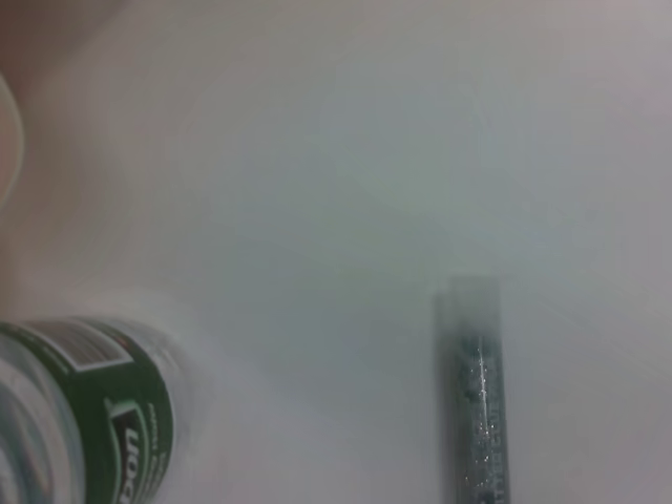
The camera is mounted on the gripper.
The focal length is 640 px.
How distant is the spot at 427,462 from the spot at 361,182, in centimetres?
They're about 9 centimetres apart.
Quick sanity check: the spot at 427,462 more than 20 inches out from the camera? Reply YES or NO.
NO
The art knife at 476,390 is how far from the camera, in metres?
The camera is 0.19 metres from the art knife at 476,390.
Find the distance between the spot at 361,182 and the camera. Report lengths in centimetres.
Approximately 20 centimetres.
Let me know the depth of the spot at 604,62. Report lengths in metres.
The camera is 0.20 metres from the spot at 604,62.
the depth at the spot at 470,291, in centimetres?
Depth: 19 centimetres.
